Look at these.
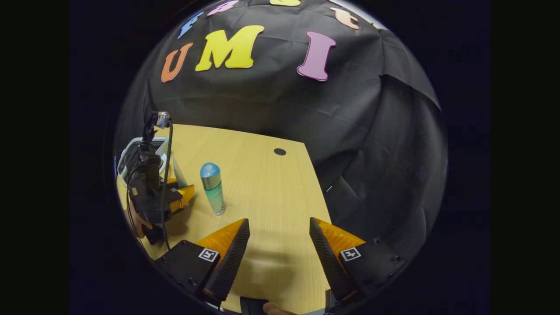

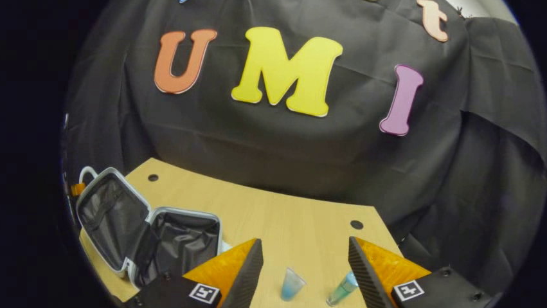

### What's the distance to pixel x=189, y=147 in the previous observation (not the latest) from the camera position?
~0.491 meters

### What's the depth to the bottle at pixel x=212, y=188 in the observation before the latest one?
~0.222 meters

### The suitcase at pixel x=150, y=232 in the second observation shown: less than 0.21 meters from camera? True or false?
false

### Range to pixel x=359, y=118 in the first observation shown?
~0.669 meters

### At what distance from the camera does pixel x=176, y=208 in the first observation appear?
~0.186 meters

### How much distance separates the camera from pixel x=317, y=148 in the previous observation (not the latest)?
~0.767 meters

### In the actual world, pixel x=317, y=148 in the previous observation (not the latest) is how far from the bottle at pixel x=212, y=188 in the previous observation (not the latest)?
~0.653 meters

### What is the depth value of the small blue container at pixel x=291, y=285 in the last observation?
~0.317 meters

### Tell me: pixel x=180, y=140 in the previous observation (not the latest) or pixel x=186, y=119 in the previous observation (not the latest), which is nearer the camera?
pixel x=180, y=140 in the previous observation (not the latest)

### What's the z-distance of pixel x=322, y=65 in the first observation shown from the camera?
~0.481 meters

